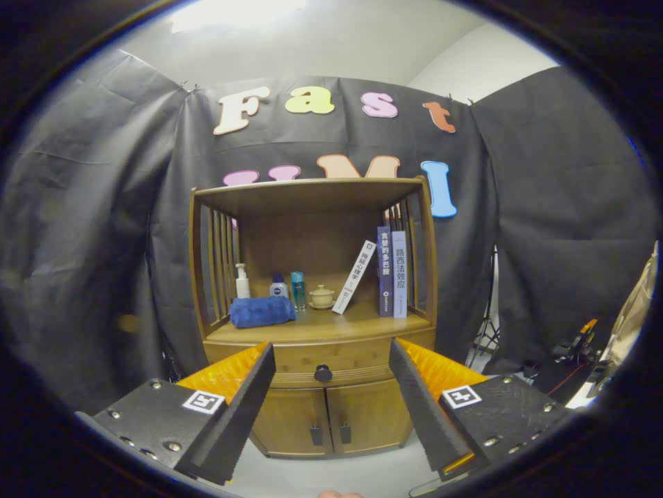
The estimated depth of the wooden cabinet at (313, 415) from the camera is 17in.
In camera coordinates, the little lidded pot at (322, 297) has a depth of 28in.
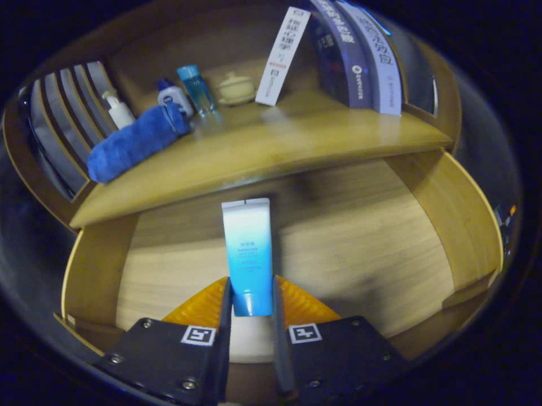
The estimated depth of the rolled blue towel at (135, 143) from the camera is 7in.
In camera coordinates, the white pump bottle at (120, 110) has a depth of 10in.
